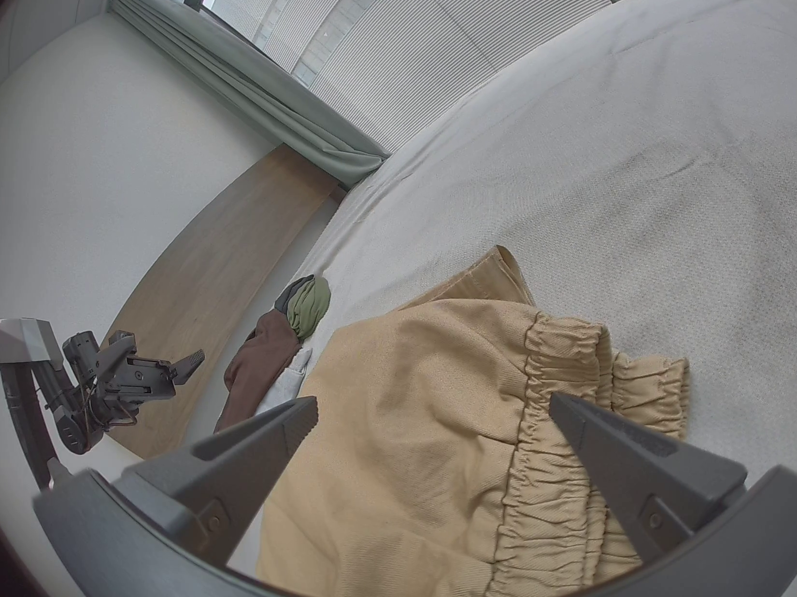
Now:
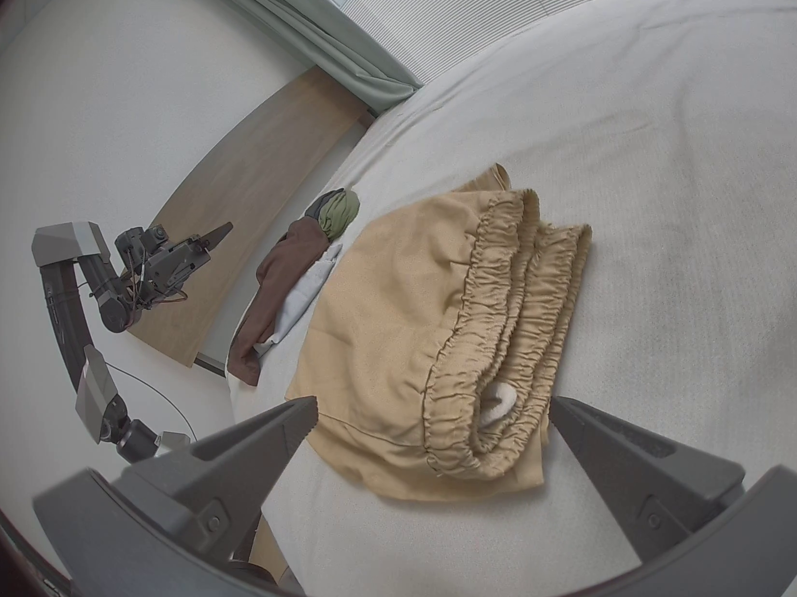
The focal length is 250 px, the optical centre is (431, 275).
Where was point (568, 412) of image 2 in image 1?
on the gripper
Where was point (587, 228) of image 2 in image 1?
[685, 364]
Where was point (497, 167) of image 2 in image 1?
[499, 251]
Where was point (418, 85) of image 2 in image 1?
[385, 155]
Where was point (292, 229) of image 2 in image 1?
[261, 324]
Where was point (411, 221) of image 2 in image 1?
[384, 350]
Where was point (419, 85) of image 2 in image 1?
[386, 154]
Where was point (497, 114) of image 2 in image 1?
[477, 175]
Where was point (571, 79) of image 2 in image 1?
[558, 120]
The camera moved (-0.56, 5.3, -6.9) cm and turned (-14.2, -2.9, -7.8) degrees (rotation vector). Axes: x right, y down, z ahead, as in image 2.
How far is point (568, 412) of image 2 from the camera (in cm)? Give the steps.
Match in image 1: it moves with the camera, so can't triangulate
Depth: about 7.5 cm
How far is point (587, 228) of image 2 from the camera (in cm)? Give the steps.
Match in image 1: (685, 364)
Lens distortion: too large to triangulate
Depth: about 12.9 cm
